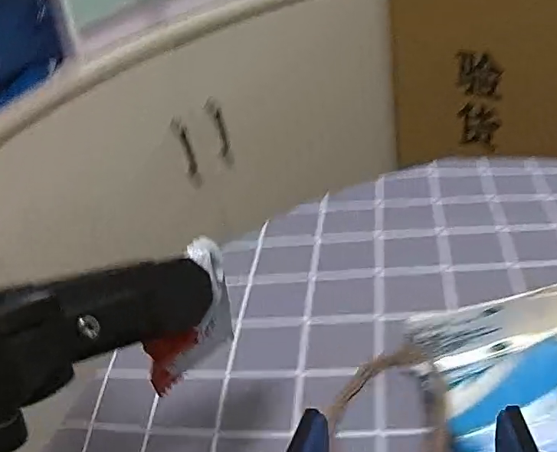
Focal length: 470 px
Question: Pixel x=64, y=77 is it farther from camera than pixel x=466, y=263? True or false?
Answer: true

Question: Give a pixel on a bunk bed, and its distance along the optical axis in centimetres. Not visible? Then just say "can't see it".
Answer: can't see it

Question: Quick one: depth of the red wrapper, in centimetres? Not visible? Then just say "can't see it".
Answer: 13.7 cm from the camera.

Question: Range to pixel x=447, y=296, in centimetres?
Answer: Around 23.4 cm.

